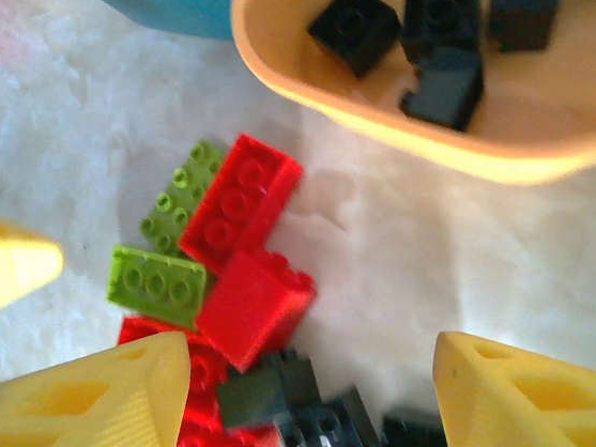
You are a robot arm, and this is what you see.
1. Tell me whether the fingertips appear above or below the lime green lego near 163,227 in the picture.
below
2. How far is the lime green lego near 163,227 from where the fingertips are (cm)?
15.6cm
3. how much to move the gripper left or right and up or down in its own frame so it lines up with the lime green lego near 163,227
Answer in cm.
7.9cm left; 4.2cm down
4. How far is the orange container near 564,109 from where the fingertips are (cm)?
14.8cm
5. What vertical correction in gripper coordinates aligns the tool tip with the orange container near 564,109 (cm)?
2.9cm up
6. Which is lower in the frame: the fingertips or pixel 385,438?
pixel 385,438
